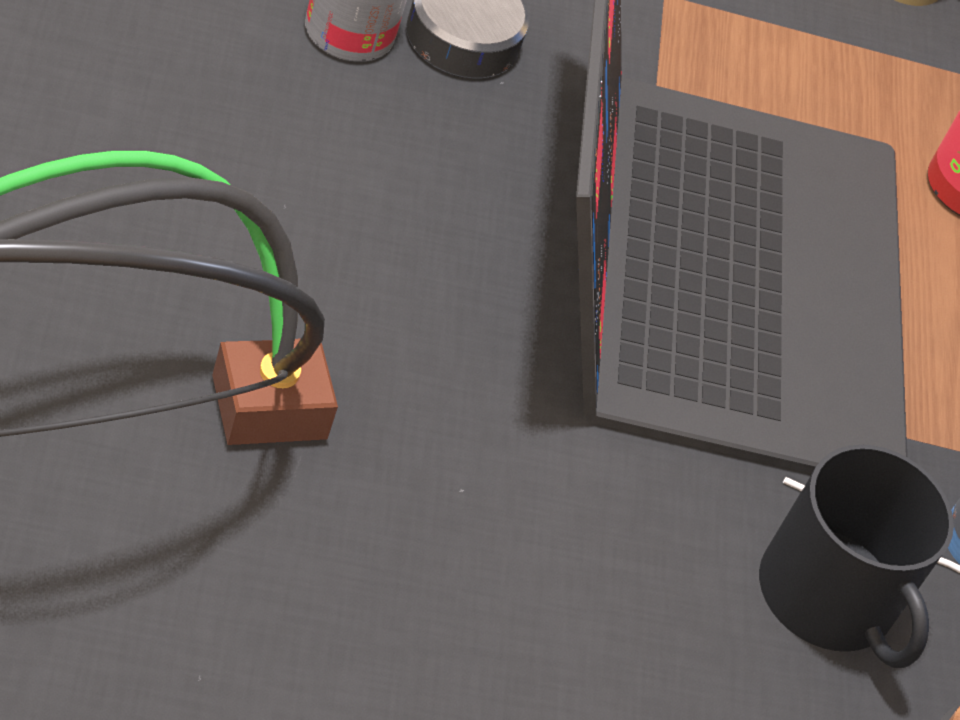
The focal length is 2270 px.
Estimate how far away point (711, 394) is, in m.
1.480
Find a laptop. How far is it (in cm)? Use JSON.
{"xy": [734, 273], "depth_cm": 155.5}
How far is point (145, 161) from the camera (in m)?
1.263
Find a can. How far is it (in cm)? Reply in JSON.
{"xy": [468, 34], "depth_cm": 160.9}
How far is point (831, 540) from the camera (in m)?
1.327
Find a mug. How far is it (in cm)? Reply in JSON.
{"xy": [877, 527], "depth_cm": 142.6}
